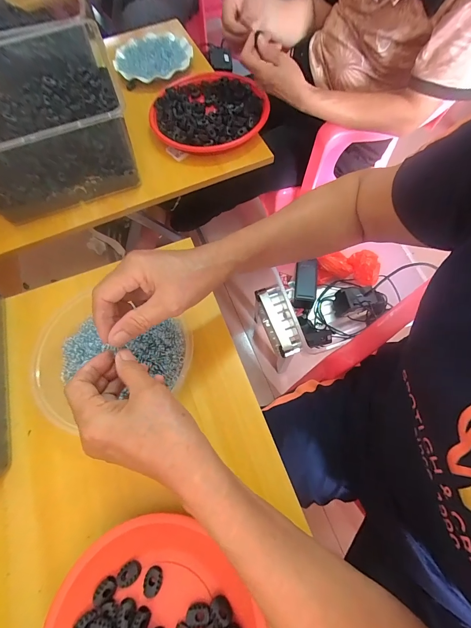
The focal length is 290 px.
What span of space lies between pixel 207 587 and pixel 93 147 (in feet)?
2.265

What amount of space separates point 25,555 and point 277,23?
0.995m

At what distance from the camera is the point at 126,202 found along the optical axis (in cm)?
55.6

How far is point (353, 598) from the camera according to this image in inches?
7.70

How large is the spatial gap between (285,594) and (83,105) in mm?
755

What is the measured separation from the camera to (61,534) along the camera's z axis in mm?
311

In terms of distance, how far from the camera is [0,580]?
294mm

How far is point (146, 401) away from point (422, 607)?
48.8cm

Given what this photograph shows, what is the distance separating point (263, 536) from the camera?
0.666ft

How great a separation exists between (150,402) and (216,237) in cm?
90.8

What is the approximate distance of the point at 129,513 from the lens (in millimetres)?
318

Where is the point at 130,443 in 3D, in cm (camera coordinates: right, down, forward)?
(-7.5, 9.4, 21.1)

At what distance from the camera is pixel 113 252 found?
1018 mm

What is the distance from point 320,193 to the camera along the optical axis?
0.322 metres

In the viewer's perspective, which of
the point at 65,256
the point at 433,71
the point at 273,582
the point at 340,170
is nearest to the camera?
the point at 273,582

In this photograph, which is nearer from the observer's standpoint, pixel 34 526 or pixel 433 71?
pixel 34 526

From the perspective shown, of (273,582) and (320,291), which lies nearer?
(273,582)

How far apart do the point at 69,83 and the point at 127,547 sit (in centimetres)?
76.7

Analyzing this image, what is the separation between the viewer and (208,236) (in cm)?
105.5

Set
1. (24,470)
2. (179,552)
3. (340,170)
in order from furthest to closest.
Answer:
(340,170), (24,470), (179,552)

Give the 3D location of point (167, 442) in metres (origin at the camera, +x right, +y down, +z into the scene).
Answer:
(-0.049, 0.094, 0.213)

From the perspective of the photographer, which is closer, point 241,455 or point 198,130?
point 241,455

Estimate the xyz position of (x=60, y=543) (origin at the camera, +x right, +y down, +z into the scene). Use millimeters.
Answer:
(-185, 242, 308)
